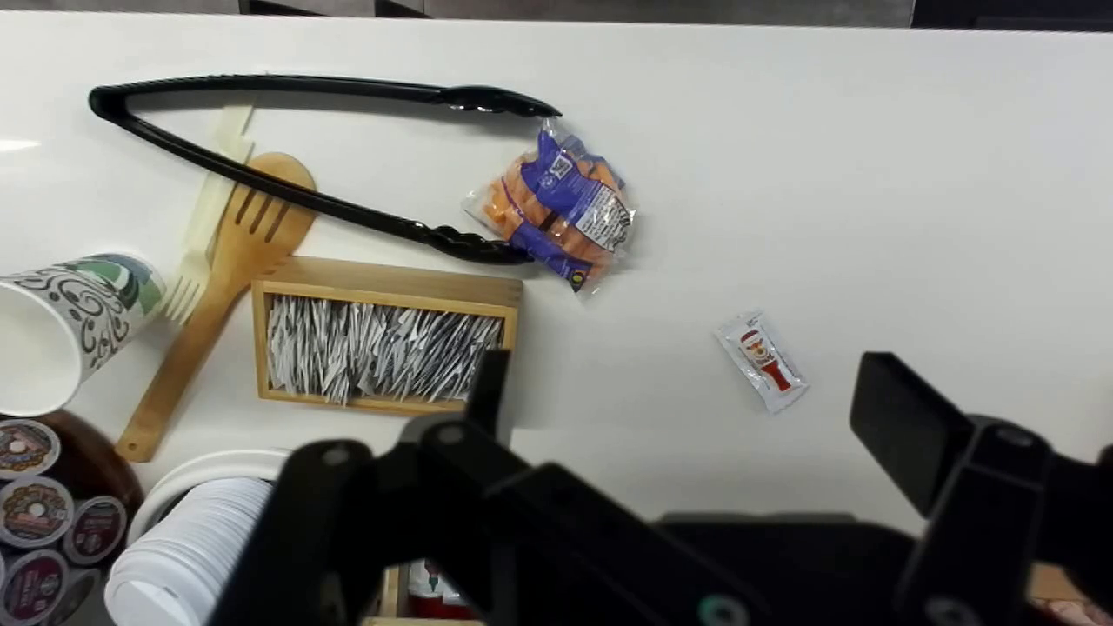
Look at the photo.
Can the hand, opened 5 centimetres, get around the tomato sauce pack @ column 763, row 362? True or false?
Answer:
True
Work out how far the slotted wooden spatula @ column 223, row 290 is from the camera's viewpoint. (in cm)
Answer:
47.8
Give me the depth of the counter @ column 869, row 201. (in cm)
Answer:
46.2
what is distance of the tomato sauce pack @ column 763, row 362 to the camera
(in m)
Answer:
0.507
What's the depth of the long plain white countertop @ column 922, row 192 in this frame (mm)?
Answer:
460
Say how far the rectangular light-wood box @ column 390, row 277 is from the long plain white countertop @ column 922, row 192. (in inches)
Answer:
15.2
